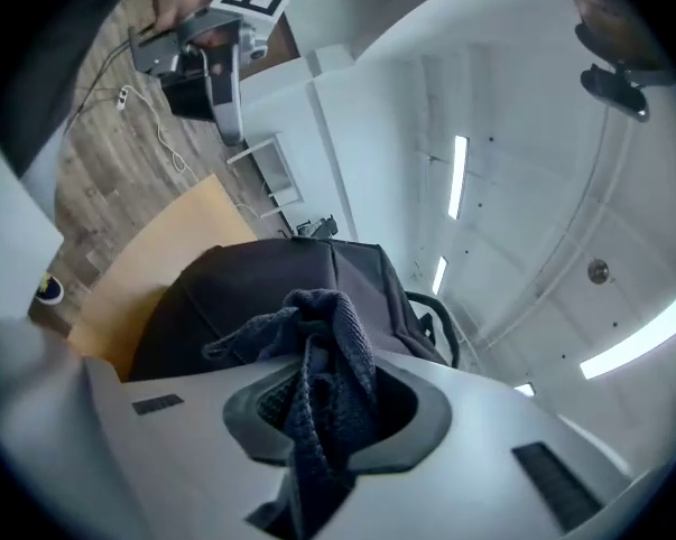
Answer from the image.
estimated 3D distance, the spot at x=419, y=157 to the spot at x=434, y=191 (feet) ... 2.5
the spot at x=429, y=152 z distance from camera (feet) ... 8.5
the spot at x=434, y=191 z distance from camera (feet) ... 10.1
